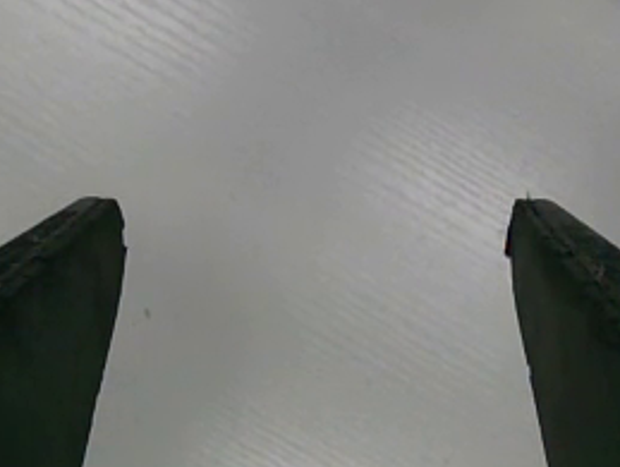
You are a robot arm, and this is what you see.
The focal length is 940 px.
Input: Range to the spot at pixel (321, 329)? No need to be exact. Write numbers in words.
Output: Thirty-nine centimetres
Input: Range to the spot at pixel (602, 15)? No need to be exact. Write numbers in words.
Output: Forty centimetres
Input: Range to the spot at pixel (116, 367)? No need to be exact. Write numbers in words.
Output: Thirty-seven centimetres
Input: Range to the spot at pixel (140, 310)? No need to be exact. Write numbers in words.
Output: Thirty-seven centimetres
Input: Range to the spot at pixel (223, 173)? No need to be exact. Write numbers in words.
Output: Thirty-seven centimetres
